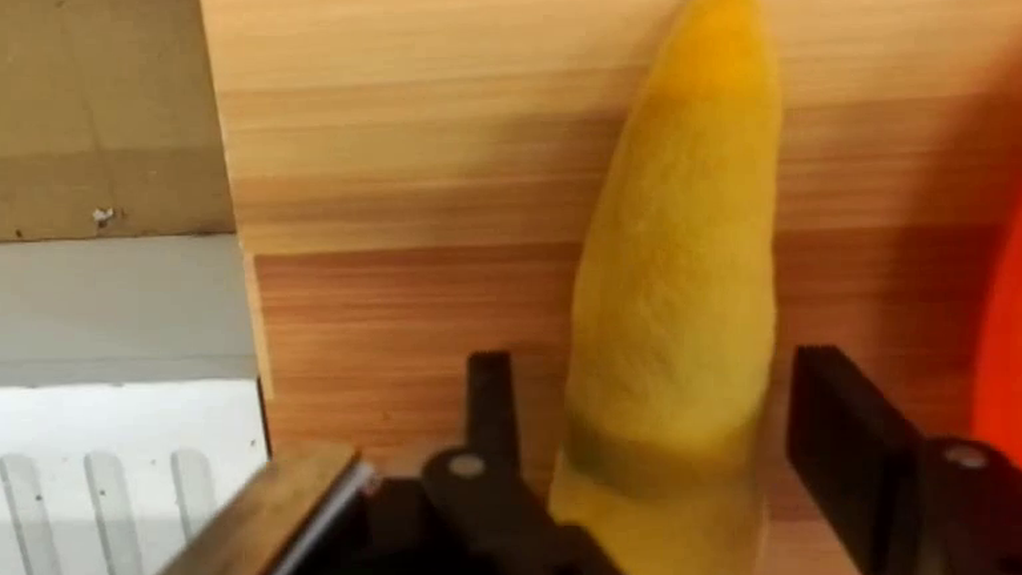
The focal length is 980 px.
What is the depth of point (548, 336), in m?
0.19
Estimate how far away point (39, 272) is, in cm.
27.5
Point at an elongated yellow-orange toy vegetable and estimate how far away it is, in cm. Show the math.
Position in the image: (656, 486)
Edges: (574, 295), (773, 304)
Span in pixels = sqrt((773 - 574)^2 + (304 - 295)^2) = 199 px
Physical span ≈ 3.3 cm
Depth = focal length * physical span / span in pixels = 980 * 3.3 / 199 = 16.3 cm
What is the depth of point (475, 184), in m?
0.18
